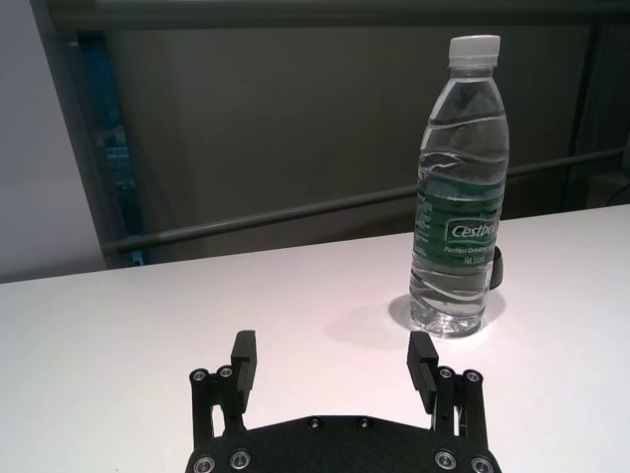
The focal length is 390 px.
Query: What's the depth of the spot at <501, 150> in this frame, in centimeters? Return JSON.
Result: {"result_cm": 26.8}
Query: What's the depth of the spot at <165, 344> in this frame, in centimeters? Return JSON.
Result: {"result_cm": 33.4}
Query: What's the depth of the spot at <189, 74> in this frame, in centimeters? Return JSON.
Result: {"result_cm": 76.7}
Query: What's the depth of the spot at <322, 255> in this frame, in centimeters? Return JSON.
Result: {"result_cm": 48.2}
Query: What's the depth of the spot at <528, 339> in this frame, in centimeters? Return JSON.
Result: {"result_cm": 31.7}
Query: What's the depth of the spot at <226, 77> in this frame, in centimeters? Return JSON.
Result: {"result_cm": 79.2}
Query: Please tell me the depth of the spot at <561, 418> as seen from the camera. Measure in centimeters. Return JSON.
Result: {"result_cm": 24.5}
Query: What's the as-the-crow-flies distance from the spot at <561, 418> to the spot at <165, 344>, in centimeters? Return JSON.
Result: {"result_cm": 29.9}
